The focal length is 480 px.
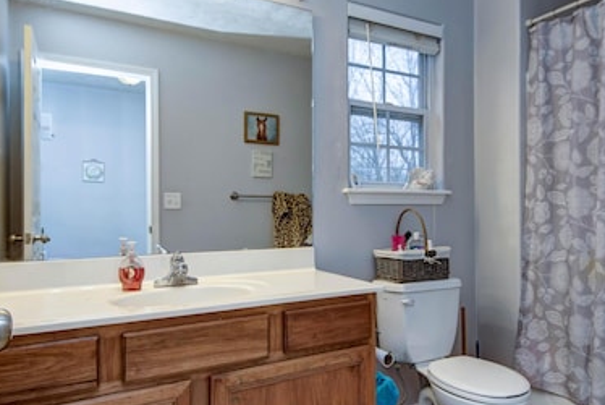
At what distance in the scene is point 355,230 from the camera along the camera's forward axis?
2.26 meters

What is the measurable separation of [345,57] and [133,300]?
55.1 inches

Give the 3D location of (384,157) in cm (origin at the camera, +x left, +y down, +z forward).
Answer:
(-43, -23, 242)

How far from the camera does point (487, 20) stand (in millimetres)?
2519

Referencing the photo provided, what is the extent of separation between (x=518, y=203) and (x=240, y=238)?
4.62 ft

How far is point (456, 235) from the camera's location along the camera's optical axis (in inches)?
98.8

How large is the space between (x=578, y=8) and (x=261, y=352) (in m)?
2.20

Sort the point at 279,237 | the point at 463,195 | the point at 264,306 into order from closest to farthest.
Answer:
1. the point at 264,306
2. the point at 279,237
3. the point at 463,195

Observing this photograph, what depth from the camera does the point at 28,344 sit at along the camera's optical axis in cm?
122

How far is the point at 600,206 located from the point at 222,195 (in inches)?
63.6

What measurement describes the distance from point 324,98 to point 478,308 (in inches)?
55.8

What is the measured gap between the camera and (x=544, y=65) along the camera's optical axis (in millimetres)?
2251

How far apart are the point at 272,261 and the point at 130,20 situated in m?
1.08

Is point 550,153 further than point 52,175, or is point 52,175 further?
point 550,153

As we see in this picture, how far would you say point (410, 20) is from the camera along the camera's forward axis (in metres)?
2.41

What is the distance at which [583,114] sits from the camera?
2.08 meters

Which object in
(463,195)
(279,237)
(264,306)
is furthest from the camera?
(463,195)

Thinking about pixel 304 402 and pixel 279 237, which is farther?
pixel 279 237

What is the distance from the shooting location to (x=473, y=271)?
2.55 metres

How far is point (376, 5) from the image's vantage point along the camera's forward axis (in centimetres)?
232

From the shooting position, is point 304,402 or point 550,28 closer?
point 304,402

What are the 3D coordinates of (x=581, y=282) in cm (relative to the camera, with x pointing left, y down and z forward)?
(-127, 36, 203)

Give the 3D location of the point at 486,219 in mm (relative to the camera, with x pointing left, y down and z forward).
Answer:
(-1010, 93, 2512)
